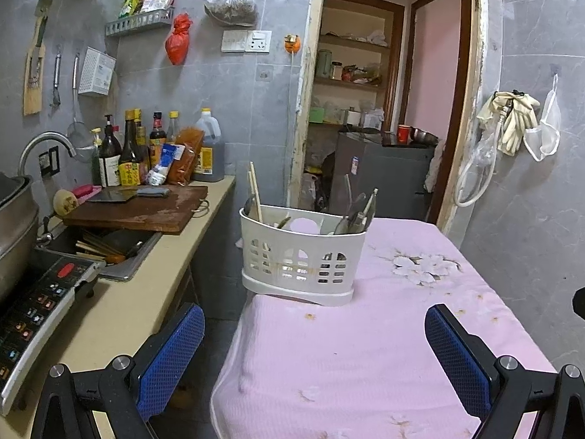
What is the distance between the counter at (146,300) and the open doorway at (385,101), measured point to point? A rough figure will do. Answer: The distance is about 2198 millimeters.
depth of the sink at (115,244)
A rough figure will do. Answer: Its depth is about 481 millimeters.
Which is at a greater distance from the camera, the pink flowered cloth at (363,361) or the wooden cutting board at (141,211)? Answer: I'd go with the wooden cutting board.
Quick check: width of the white slotted utensil caddy at (302,259)? A rough figure will do. Answer: I'd say 172 millimeters.
